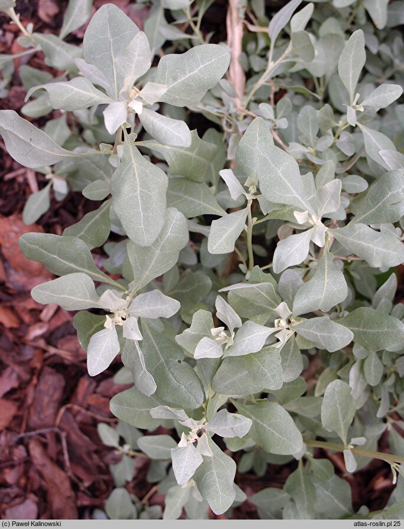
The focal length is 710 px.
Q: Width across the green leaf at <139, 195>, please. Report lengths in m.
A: 0.022 metres
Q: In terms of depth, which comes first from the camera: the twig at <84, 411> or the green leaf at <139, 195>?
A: the green leaf
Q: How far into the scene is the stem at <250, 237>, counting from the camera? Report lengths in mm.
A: 325 millimetres
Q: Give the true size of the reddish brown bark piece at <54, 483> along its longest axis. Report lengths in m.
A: 0.053 metres
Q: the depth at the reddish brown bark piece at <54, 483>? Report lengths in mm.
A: 429 millimetres
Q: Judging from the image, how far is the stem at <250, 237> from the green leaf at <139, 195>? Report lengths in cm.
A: 5.9 centimetres
